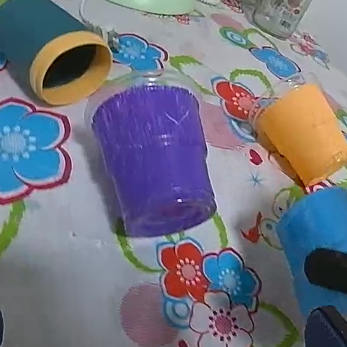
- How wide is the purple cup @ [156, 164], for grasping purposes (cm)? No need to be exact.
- 6 centimetres
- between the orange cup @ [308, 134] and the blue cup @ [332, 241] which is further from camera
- the orange cup
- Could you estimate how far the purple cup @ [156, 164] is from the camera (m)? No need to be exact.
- 0.19 metres
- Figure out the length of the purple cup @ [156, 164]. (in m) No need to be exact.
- 0.09 metres
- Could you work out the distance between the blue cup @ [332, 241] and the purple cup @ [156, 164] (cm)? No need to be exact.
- 10 centimetres
